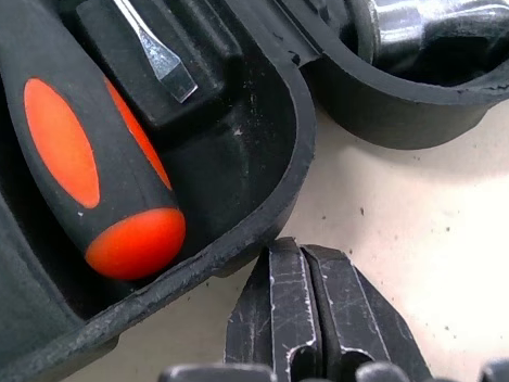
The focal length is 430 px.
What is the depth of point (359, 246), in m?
0.111
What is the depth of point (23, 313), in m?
0.078
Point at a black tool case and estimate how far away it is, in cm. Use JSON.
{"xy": [37, 315], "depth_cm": 7.7}
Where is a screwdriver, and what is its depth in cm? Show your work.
Pixel: (92, 160)
Endpoints: (21, 145), (116, 92)
Size in the image = √((116 − 21)² + (145 − 92)²) = 109 px
True size ≈ 2.2 cm
Depth = focal length × true size ÷ size in the image = 430 × 2.2 ÷ 109 = 8.7 cm
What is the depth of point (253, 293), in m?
0.080
